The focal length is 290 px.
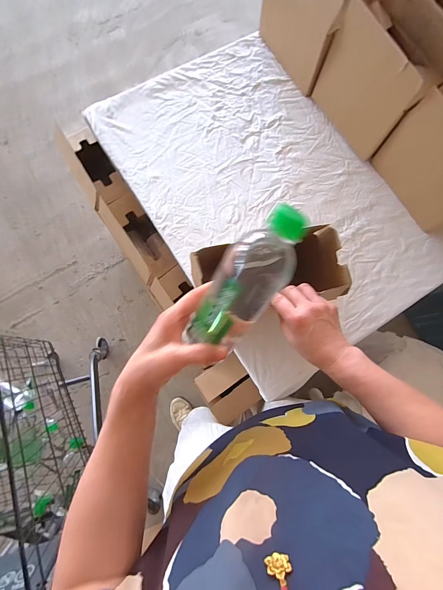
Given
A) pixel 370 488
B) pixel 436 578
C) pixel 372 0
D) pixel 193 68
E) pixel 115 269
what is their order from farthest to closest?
pixel 115 269 → pixel 193 68 → pixel 372 0 → pixel 370 488 → pixel 436 578

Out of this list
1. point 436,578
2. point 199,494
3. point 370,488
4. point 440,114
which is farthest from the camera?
point 440,114

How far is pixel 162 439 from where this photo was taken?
1.248 m

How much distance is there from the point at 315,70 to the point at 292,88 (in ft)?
0.287

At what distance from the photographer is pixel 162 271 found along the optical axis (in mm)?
721

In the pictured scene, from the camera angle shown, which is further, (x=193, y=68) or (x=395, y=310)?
(x=193, y=68)

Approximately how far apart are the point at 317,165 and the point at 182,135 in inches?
13.88

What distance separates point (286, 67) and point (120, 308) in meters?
1.083

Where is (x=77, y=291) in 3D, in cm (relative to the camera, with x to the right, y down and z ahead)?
(-66.9, -0.9, 140.3)

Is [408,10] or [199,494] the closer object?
[199,494]

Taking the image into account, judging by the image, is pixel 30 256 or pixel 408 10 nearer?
pixel 408 10

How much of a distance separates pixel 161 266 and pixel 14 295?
1.014 m

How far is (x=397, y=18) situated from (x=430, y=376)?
3.085 feet

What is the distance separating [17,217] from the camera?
143.6 centimetres

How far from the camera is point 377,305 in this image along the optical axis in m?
0.678

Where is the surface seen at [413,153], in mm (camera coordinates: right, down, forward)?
(442, -321, 676)

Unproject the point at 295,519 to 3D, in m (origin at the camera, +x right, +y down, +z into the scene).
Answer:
(0.058, 0.176, 0.215)

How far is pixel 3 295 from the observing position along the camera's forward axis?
4.527 feet

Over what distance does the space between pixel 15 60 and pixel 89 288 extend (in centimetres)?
125.3

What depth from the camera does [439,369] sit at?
0.897 metres

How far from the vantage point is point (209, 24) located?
1.763 meters

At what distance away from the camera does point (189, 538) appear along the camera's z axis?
0.249 meters

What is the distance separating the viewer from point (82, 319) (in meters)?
1.389
